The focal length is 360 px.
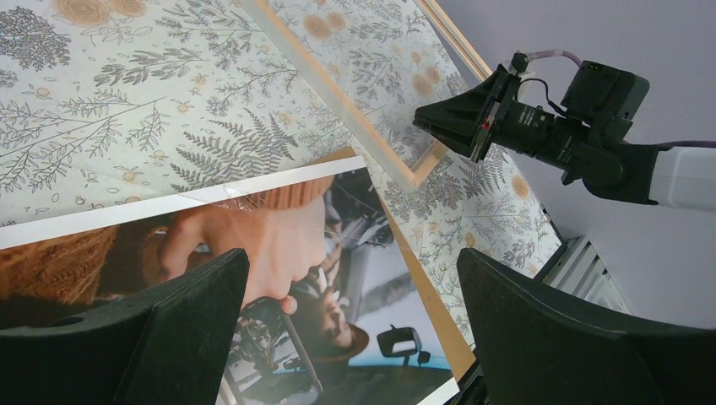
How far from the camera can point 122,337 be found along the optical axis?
6.9 cm

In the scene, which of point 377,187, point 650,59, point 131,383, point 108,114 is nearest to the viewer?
point 131,383

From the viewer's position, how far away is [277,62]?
44.1 cm

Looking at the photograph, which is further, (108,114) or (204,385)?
(108,114)

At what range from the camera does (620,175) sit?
354 millimetres

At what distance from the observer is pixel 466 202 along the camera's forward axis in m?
0.534

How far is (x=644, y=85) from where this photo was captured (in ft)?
1.226

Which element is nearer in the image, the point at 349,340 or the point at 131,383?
the point at 131,383

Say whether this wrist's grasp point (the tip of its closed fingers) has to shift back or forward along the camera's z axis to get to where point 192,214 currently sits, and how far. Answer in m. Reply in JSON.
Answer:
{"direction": "forward", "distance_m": 0.182}

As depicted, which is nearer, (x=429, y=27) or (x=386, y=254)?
(x=386, y=254)

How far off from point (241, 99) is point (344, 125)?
129 millimetres

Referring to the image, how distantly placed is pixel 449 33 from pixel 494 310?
25.19 inches

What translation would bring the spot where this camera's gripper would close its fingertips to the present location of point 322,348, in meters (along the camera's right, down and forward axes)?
(-0.034, 0.119, 0.202)

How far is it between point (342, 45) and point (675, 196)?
1.384 feet

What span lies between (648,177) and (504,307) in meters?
0.341

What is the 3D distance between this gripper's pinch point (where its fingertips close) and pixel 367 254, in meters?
0.266

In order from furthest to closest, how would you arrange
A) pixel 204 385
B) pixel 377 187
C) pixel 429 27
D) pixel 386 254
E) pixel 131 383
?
pixel 429 27 > pixel 377 187 > pixel 386 254 > pixel 204 385 > pixel 131 383

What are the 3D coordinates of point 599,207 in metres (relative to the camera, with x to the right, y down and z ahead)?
(0.427, 0.003, 0.643)

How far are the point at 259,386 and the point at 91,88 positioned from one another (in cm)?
30.6

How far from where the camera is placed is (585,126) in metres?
0.411

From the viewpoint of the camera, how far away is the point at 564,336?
7.3 centimetres

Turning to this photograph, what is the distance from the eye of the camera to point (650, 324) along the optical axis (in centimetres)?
6.9

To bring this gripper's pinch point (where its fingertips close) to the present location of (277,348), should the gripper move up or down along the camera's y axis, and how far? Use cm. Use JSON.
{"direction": "down", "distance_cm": 11.1}

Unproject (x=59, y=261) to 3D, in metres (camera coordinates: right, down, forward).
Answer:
(-0.227, 0.041, 0.272)

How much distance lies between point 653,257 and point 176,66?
2.528 feet

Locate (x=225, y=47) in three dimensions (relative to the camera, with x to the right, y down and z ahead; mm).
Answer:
(-153, -181, 410)

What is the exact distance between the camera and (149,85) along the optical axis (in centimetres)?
35.3
